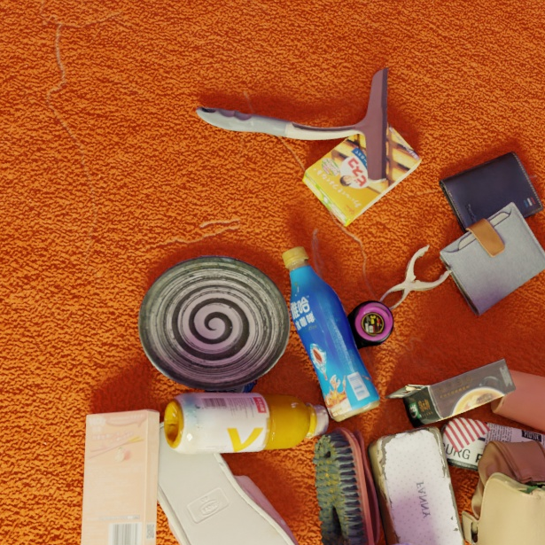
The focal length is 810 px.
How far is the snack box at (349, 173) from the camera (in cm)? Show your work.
Opposite edges: (321, 203), (402, 136)
Real span: about 13.8 cm
Span in pixels = sqrt((402 - 321)^2 + (203 - 136)^2) = 105 px
Depth = focal length * real span / span in pixels = 810 * 13.8 / 105 = 106.5 cm
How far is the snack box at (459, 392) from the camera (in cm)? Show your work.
Opposite edges: (388, 397), (507, 366)
Real span: about 15.0 cm
Span in pixels = sqrt((507 - 388)^2 + (397 - 366)^2) = 123 px
Depth = focal length * real span / span in pixels = 810 * 15.0 / 123 = 98.8 cm
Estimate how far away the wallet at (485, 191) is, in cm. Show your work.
Opposite edges: (453, 211), (530, 180)
Real span: about 11.4 cm
Span in pixels = sqrt((530 - 453)^2 + (211 - 180)^2) = 83 px
Depth = focal length * real span / span in pixels = 810 * 11.4 / 83 = 111.3 cm
